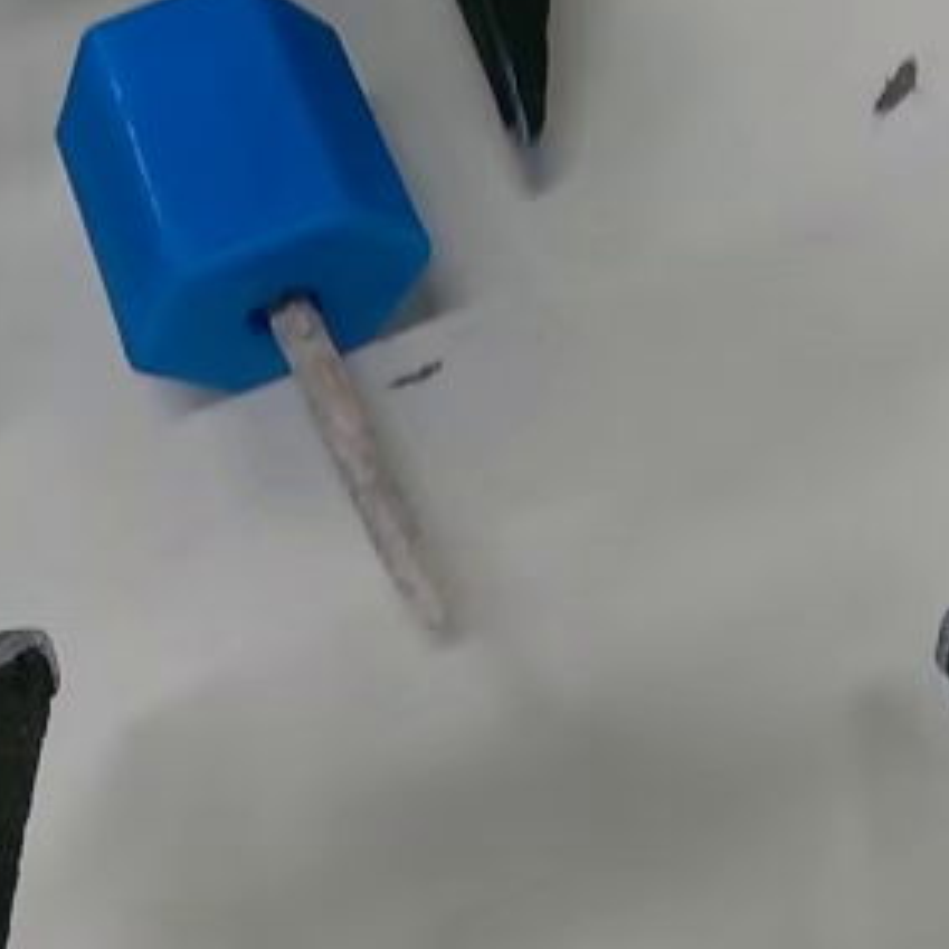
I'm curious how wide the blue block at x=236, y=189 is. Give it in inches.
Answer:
1.2 in
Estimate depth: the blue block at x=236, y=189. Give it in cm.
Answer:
11.9 cm
